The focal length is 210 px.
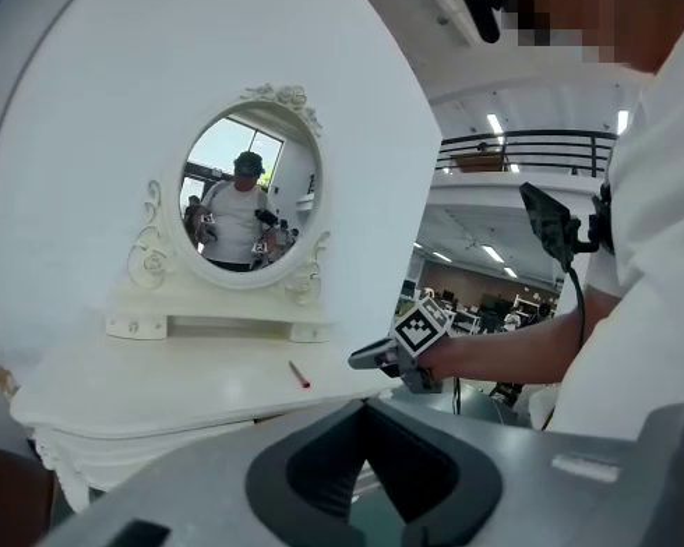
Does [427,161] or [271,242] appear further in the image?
[427,161]

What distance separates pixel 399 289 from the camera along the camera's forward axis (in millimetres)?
1253

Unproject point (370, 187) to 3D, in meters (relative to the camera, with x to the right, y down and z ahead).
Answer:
(0.127, -0.398, 0.944)

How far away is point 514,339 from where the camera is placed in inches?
10.12

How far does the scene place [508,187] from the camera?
238.4cm

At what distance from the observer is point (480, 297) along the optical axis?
16.992 ft

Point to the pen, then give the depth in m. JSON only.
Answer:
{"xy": [298, 374], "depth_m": 0.531}

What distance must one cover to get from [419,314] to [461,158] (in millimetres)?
4073

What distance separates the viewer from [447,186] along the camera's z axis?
3232mm

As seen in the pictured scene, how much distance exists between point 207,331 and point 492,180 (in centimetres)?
361.2

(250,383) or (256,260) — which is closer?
(250,383)

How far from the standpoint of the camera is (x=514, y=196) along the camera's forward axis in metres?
2.323

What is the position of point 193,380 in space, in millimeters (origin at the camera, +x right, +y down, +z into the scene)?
(-337, 227, 381)

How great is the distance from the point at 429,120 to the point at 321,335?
4.495 feet

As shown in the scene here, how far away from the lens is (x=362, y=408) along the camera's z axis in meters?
0.091

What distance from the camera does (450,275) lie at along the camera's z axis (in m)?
5.548

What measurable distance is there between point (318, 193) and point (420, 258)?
5.108 m

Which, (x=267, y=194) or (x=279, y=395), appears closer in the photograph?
(x=279, y=395)
